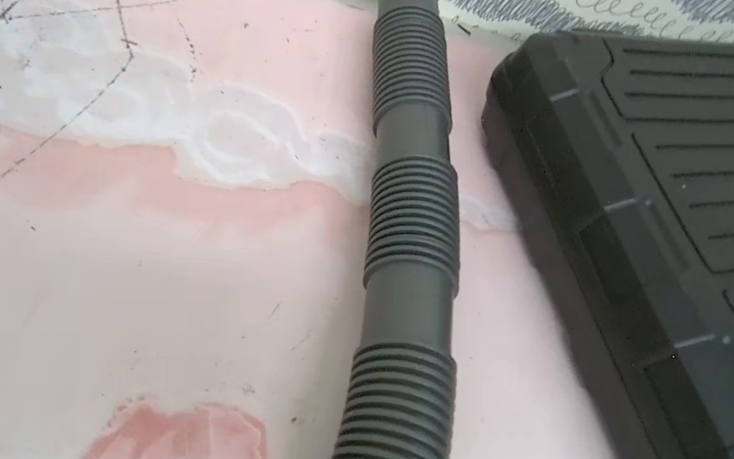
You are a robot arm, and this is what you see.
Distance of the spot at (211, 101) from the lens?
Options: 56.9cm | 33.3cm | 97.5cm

33.3cm

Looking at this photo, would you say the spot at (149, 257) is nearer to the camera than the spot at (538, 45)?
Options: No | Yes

Yes

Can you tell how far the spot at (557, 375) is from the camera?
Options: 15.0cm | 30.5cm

30.5cm

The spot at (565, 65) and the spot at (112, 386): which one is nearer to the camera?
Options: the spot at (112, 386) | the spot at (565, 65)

the spot at (112, 386)

